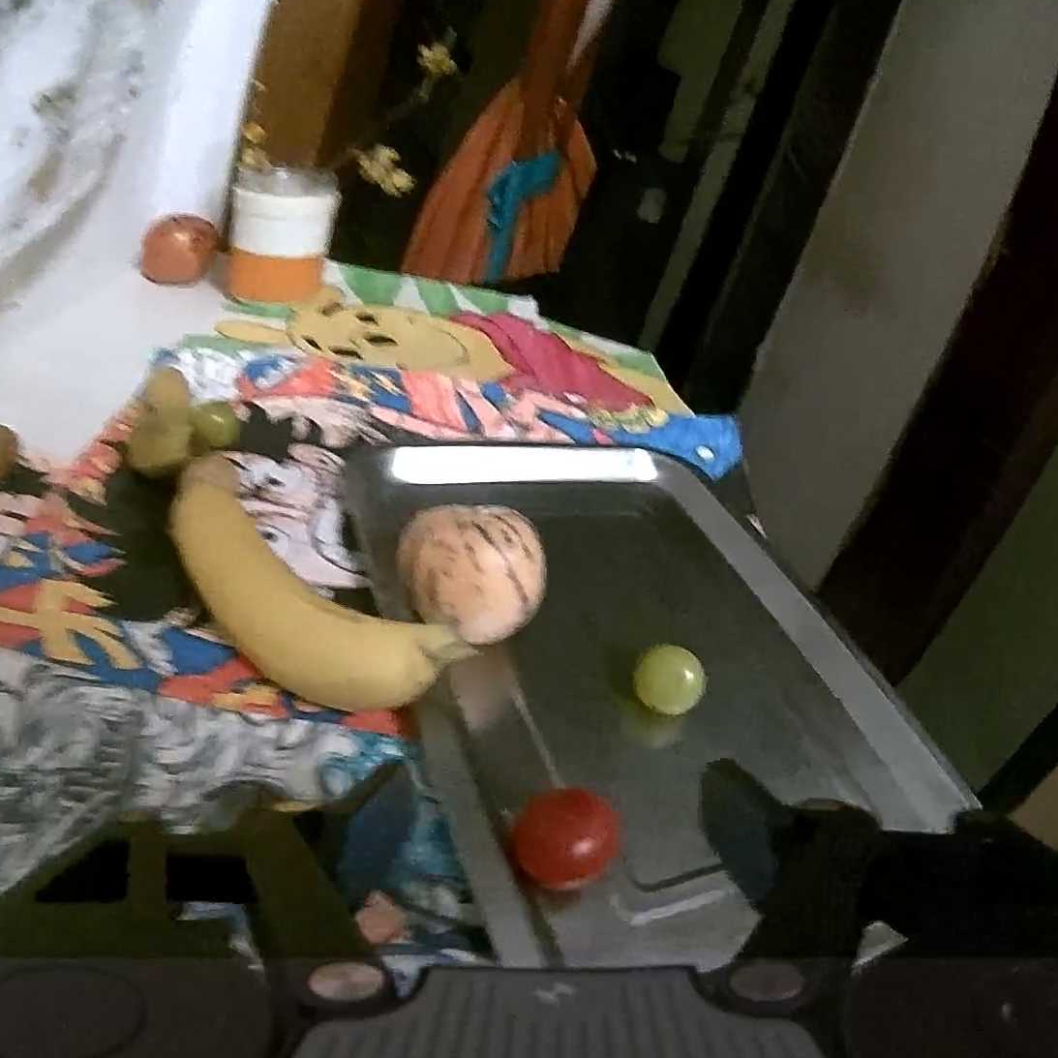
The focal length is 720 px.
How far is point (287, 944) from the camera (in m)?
0.065
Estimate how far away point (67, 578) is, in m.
0.226
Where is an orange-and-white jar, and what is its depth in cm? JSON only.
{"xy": [282, 234], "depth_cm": 46.7}
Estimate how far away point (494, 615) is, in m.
0.249
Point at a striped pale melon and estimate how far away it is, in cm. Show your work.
Pixel: (470, 573)
Opposite edges: (400, 575), (546, 575)
Span in the image = 546 - 400 = 146 px
Real span ≈ 5.2 cm
Distance = focal length * real span / span in the image = 720 * 5.2 / 146 = 25.6 cm
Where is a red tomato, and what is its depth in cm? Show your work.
Pixel: (565, 839)
Opposite edges: (509, 840), (619, 840)
Span in the image = 619 - 509 = 110 px
Real span ≈ 3.1 cm
Distance = focal length * real span / span in the image = 720 * 3.1 / 110 = 20.3 cm
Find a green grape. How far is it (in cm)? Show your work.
Pixel: (669, 677)
Opposite edges: (637, 662), (700, 699)
Span in the image = sqrt((700 - 637)^2 + (699 - 662)^2) = 73 px
Real span ≈ 2.8 cm
Distance = focal length * real span / span in the image = 720 * 2.8 / 73 = 27.6 cm
